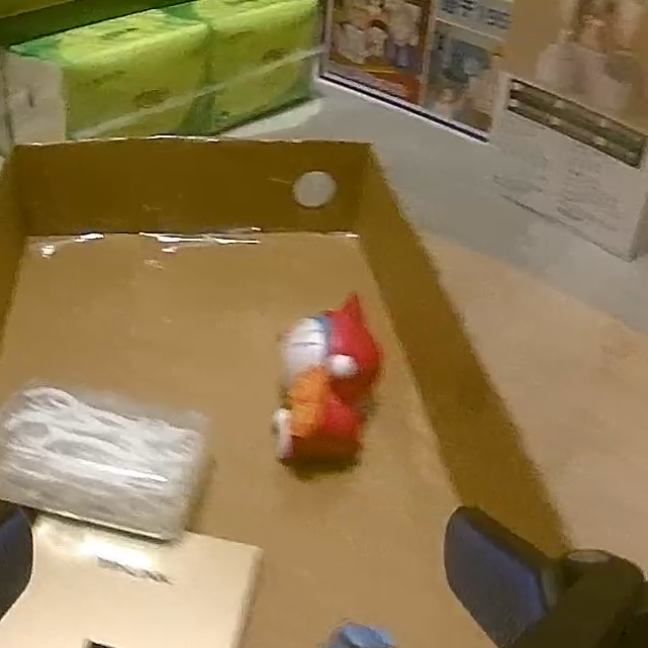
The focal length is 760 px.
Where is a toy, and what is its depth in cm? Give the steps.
Position in the image: (330, 352)
Edge pixels: (284, 373), (373, 384)
Span in the image = √((373 − 284)² + (384 − 373)²) = 90 px
Physical span ≈ 4.0 cm
Distance from the camera = focal length × physical span / span in the image = 760 × 4.0 / 90 = 33.8 cm
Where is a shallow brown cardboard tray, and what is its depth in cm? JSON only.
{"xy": [195, 265], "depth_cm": 43.5}
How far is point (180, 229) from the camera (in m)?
0.46
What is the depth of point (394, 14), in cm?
60.5
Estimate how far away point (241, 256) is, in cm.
44.4
